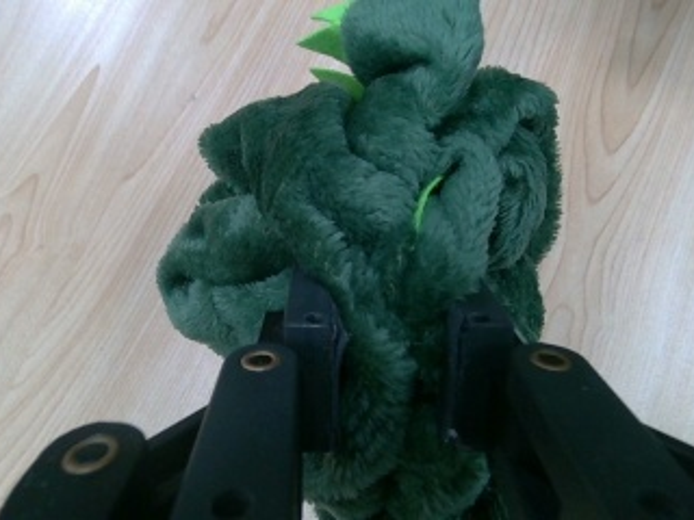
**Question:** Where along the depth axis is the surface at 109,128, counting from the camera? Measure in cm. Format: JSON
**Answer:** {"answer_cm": 25.1}

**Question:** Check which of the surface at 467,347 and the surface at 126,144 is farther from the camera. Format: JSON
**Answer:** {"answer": "surface at 126,144"}

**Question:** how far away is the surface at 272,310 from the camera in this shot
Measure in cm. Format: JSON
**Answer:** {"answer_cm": 9.3}

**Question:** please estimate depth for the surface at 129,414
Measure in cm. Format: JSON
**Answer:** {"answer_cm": 21.5}

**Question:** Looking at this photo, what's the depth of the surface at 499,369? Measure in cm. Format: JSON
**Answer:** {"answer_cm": 7.7}

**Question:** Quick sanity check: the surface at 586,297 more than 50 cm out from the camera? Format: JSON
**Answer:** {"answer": false}

